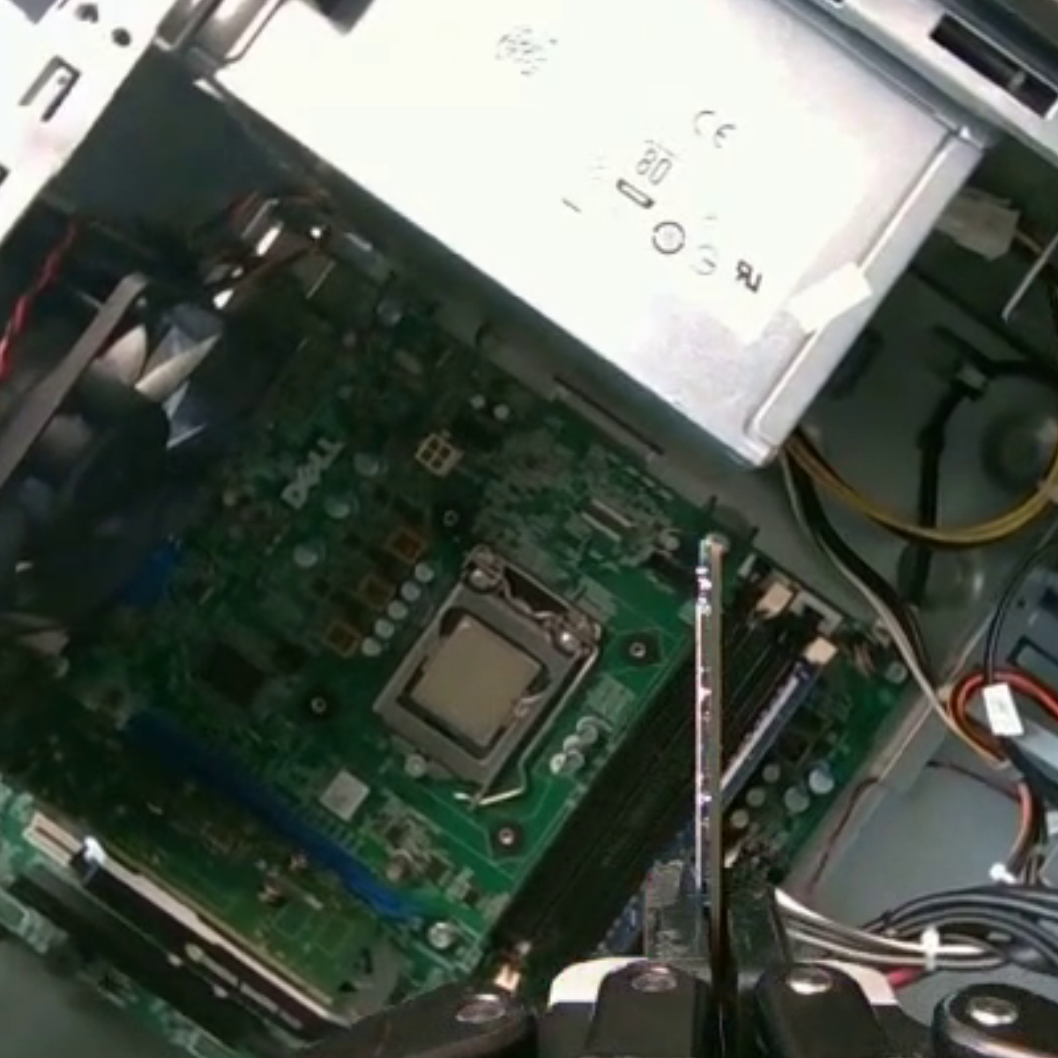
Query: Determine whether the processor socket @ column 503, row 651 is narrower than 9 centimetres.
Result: yes
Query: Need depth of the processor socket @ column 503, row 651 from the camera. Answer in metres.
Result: approximately 0.338 metres
